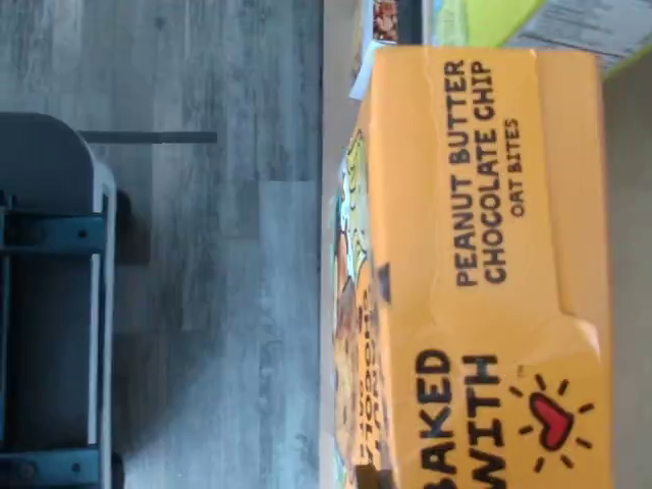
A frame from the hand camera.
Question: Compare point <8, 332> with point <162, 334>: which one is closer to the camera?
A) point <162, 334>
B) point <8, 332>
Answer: B

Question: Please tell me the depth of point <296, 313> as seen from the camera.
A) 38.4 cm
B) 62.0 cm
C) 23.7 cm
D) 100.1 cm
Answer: D

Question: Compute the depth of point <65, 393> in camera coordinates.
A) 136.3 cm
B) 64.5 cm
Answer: B

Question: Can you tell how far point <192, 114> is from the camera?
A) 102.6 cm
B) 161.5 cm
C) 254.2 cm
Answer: A

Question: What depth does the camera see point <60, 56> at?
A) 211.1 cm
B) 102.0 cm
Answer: B

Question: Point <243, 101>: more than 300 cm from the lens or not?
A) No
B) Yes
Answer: A

